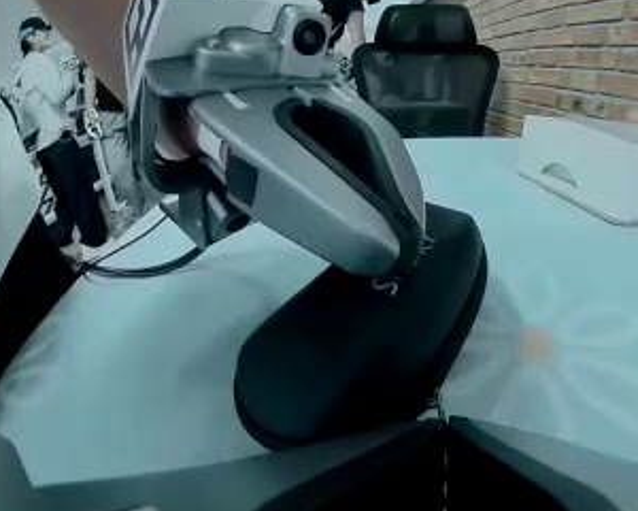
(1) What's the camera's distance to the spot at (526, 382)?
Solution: about 0.122 m
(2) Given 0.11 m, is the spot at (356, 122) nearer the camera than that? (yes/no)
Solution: no
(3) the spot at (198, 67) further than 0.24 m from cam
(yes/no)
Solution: no
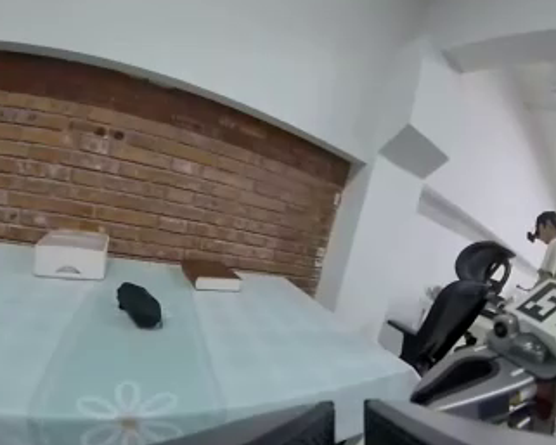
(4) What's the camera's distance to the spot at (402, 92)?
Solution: about 1.123 m
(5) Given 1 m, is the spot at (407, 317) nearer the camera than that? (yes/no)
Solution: no
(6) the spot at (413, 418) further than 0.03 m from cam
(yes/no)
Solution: yes
